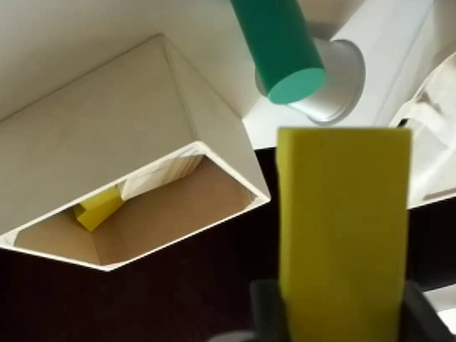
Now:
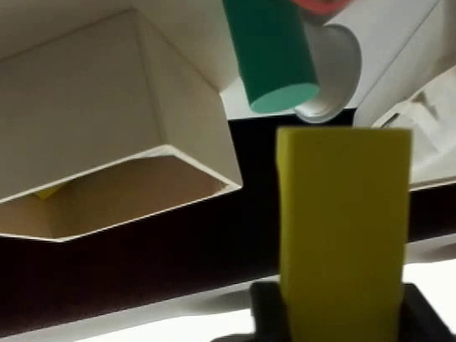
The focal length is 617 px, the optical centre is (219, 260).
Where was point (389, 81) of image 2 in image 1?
[395, 97]
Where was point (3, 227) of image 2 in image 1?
[58, 250]
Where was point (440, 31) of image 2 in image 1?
[433, 34]
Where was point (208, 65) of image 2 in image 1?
[229, 91]
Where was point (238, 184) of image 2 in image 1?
[266, 196]
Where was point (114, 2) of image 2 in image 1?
[144, 29]
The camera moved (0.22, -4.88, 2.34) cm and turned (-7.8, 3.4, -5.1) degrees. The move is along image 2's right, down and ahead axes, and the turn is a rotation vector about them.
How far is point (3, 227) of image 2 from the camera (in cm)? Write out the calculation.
Match in image 1: (58, 250)
Lens distortion: small
Corrected for the turn = (58, 250) rotated by (7.8, -3.4, 5.1) degrees = (21, 148)
Disparity in y = 148 - 227 = -79 px
Pixels from centre = 148 - 260 = -112 px
Depth = (focal length · move down - pixels from centre · move ahead) / disparity = (617 · (-4.88) - (-112) · 2.34) / (-79) = (-3010.96 - (-262.08)) / (-79) = -2748.88 / (-79) = 34.8 cm
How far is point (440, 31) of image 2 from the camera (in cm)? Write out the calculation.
Match in image 1: (433, 34)
Lens distortion: small
Corrected for the turn = (433, 34) rotated by (7.8, -3.4, 5.1) degrees = (428, -41)
Disparity in y = -41 - 31 = -72 px
Pixels from centre = -41 - 260 = -301 px
Depth = (focal length · move down - pixels from centre · move ahead) / disparity = (617 · (-4.88) - (-301) · 2.34) / (-72) = (-3010.96 - (-704.34)) / (-72) = -2306.62 / (-72) = 32.0 cm
